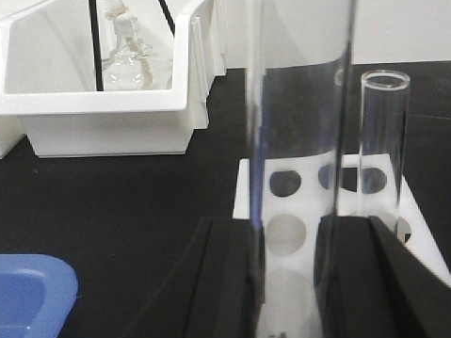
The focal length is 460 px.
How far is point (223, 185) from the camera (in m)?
0.362
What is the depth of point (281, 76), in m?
0.090
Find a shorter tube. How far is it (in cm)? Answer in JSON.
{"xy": [385, 88], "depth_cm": 14.3}
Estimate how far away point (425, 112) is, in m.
0.463
